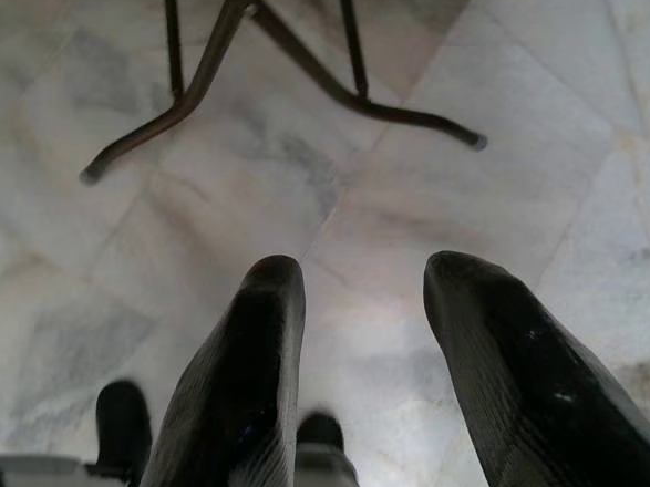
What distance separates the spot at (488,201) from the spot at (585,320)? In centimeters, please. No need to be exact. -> 23 cm
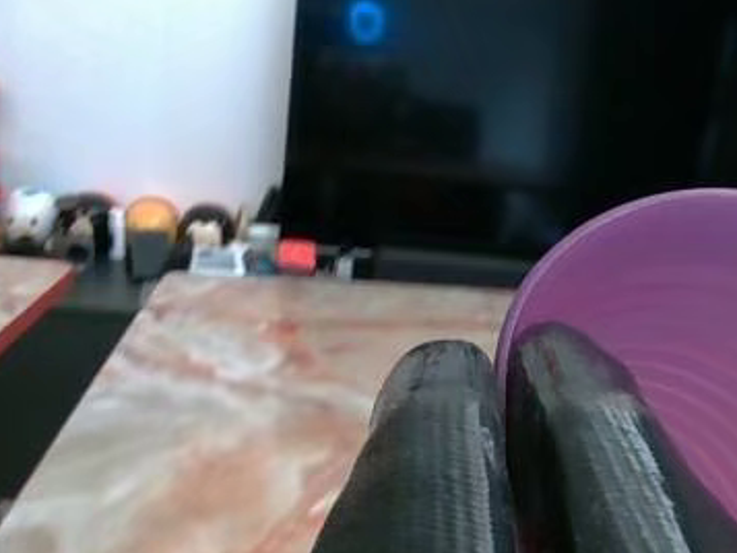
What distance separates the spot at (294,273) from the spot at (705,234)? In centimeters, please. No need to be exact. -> 132 cm
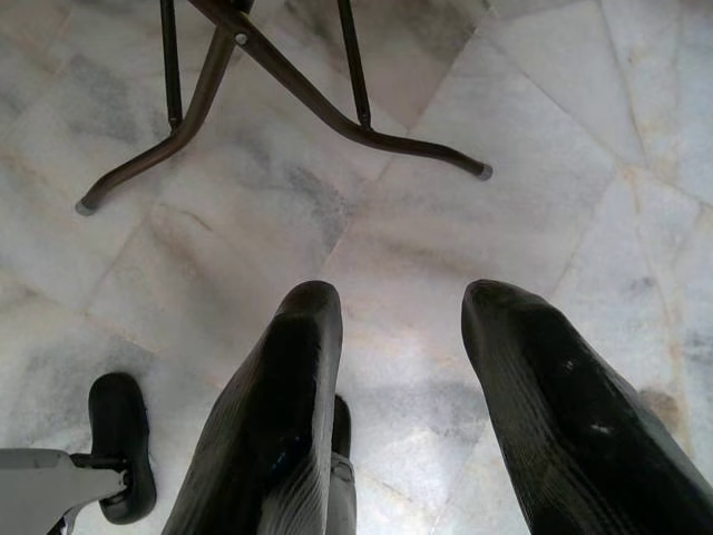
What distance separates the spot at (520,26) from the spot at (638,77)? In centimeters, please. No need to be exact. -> 23 cm
